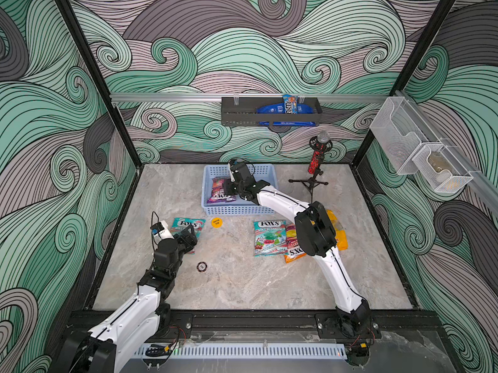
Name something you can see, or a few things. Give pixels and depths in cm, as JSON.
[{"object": "small black ring", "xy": [201, 266], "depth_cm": 87.5}, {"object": "black base mounting rail", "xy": [416, 328], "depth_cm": 74.8}, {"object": "blue package in shelf", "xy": [275, 108], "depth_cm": 94.4}, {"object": "red microphone on tripod", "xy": [319, 144], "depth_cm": 97.7}, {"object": "small snack packet in shelf", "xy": [290, 101], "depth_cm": 92.8}, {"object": "white slotted cable duct", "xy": [143, 351], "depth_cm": 70.7}]
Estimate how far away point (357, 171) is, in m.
1.267
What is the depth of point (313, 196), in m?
1.079
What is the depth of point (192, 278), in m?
0.852
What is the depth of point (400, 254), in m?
0.939
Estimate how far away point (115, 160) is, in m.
1.065
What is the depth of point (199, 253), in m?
0.914
